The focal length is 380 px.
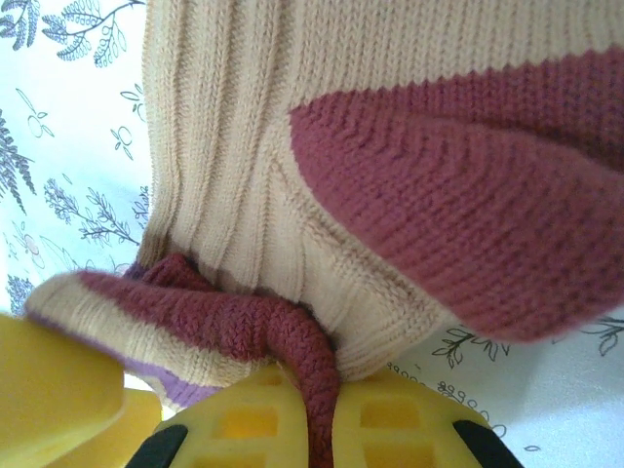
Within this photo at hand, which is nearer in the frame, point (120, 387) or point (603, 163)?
point (603, 163)

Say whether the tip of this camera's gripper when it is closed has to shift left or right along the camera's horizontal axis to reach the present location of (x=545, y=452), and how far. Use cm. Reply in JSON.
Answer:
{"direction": "right", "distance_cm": 4.7}

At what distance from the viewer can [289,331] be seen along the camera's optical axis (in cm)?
7.9

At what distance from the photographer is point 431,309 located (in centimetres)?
6.8

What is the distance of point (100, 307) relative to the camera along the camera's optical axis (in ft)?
0.282

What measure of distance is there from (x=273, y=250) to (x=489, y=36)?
5.6 cm

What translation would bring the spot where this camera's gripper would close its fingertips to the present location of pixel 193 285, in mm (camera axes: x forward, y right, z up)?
(6, -33, 22)

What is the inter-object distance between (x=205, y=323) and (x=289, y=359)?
0.066 feet

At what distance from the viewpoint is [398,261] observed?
0.200 feet

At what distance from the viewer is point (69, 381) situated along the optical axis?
7.8cm

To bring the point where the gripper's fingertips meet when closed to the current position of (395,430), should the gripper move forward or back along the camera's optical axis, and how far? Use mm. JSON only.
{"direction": "back", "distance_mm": 33}

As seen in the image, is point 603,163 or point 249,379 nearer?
point 603,163

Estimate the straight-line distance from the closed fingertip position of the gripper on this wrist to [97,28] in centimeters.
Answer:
10.8

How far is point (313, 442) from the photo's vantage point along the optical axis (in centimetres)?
6.7

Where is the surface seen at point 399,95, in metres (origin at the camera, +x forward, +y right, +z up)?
(0.061, 0.014, 0.022)

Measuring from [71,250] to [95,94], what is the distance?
7.5 cm

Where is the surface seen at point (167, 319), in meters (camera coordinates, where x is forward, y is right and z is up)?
(0.084, -0.033, -0.019)

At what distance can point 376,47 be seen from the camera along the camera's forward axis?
6.1cm

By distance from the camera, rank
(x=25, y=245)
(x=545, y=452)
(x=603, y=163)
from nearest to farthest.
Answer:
(x=603, y=163)
(x=545, y=452)
(x=25, y=245)

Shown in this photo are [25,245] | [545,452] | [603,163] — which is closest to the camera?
[603,163]

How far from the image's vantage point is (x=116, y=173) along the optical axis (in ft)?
0.394

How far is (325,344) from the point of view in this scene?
0.079m

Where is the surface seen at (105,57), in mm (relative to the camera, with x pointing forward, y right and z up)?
(103, -57, 48)

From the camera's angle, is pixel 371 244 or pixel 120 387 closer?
pixel 371 244

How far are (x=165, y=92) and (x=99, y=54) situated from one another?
0.132 ft

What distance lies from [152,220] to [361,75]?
0.069 meters

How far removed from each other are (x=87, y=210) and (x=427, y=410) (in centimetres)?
13.2
